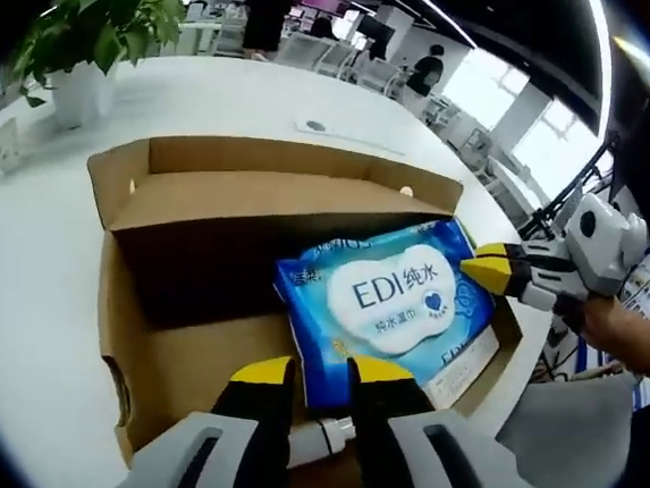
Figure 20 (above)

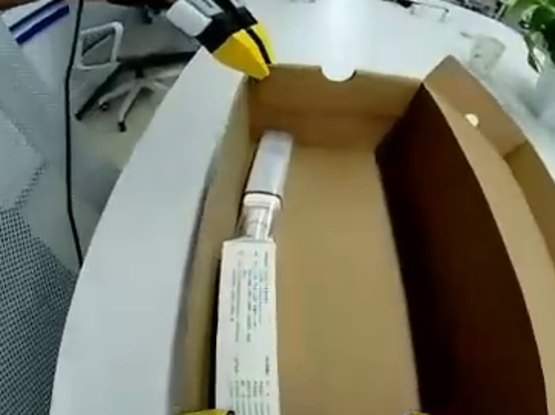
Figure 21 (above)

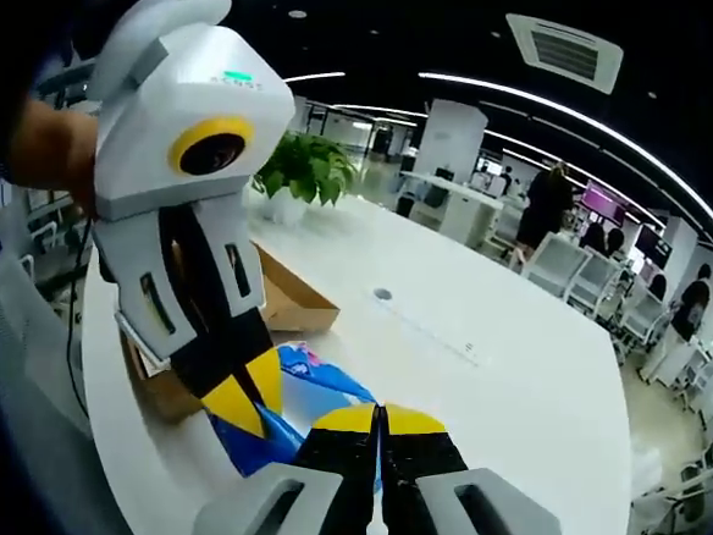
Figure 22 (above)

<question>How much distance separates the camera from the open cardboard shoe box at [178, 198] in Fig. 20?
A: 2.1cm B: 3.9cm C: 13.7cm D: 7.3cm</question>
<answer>C: 13.7cm</answer>
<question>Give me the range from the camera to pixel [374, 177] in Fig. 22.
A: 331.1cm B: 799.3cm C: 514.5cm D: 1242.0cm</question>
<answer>C: 514.5cm</answer>
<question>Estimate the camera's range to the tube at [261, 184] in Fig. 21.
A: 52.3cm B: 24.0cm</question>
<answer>B: 24.0cm</answer>
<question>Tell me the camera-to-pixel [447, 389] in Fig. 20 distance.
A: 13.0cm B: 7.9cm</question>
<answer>A: 13.0cm</answer>
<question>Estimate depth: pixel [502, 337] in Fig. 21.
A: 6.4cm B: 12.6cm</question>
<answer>B: 12.6cm</answer>
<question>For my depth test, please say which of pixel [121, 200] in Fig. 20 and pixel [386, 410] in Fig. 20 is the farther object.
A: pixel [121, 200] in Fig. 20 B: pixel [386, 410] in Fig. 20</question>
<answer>A: pixel [121, 200] in Fig. 20</answer>
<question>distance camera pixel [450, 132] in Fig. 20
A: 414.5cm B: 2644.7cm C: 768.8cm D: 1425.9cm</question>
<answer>A: 414.5cm</answer>
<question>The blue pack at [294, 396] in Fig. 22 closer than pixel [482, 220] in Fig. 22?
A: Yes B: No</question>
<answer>A: Yes</answer>
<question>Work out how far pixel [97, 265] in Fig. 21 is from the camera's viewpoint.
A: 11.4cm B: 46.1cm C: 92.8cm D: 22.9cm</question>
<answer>D: 22.9cm</answer>
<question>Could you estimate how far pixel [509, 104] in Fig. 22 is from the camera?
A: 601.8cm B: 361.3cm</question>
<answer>B: 361.3cm</answer>
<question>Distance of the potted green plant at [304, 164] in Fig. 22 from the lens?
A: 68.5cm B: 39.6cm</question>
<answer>A: 68.5cm</answer>
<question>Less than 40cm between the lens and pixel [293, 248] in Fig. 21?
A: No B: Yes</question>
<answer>B: Yes</answer>
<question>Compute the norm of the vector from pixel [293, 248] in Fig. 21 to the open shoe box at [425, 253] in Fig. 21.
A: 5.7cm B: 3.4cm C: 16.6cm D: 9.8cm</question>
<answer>D: 9.8cm</answer>
